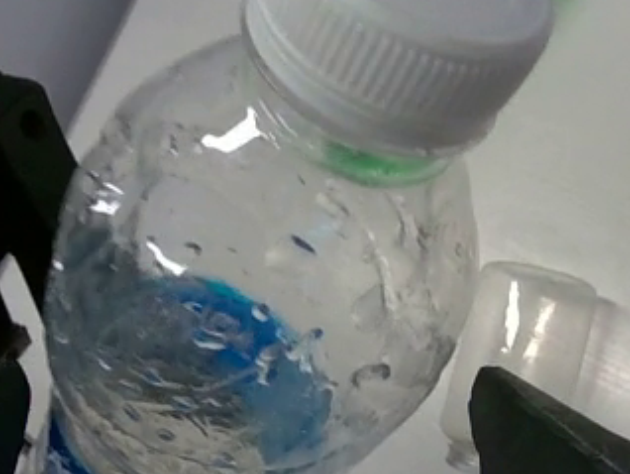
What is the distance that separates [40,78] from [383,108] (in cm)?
75.0

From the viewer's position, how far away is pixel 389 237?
10.1 cm

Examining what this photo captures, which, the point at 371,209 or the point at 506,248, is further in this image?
the point at 506,248

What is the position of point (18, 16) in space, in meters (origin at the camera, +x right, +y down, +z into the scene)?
(-0.277, -0.205, 0.722)

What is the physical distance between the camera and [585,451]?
9.8 centimetres

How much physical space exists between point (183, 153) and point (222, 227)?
11 mm

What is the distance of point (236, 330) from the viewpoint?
0.10m

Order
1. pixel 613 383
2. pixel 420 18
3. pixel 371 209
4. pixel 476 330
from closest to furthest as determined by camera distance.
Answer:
pixel 420 18 → pixel 371 209 → pixel 613 383 → pixel 476 330

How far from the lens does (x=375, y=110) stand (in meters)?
0.08

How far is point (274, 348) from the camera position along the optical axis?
0.333ft

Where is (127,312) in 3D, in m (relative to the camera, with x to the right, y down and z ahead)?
(-0.026, 0.011, 0.108)

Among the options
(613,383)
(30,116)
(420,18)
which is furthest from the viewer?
(613,383)

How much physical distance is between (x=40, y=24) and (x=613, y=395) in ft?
1.96

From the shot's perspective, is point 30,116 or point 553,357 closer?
point 30,116

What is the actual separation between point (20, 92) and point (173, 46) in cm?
55.5

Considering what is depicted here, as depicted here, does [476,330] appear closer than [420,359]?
No

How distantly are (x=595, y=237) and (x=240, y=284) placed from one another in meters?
0.45

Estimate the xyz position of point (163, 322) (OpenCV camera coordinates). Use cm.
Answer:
(-2.1, 1.2, 10.5)

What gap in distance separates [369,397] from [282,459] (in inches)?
0.70

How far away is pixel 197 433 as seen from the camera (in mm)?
115

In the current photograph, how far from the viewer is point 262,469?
0.12m

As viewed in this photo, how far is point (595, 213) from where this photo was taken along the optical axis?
0.51 m

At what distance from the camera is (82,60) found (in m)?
0.79
